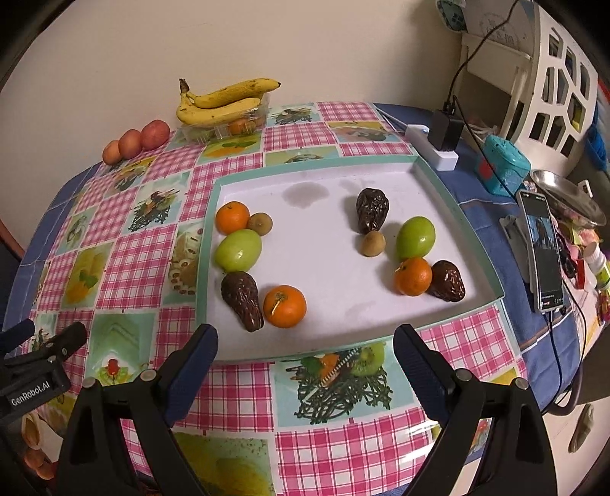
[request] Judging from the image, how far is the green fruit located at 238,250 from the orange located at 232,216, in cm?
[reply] 5.2 cm
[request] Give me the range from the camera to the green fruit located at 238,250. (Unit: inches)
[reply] 8.0 in
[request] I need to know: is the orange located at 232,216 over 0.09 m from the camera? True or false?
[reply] true
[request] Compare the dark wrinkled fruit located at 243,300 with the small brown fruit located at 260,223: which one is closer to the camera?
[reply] the dark wrinkled fruit
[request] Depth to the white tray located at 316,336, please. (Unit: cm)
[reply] 19.2 cm
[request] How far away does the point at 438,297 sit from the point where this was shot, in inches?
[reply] 7.9 in
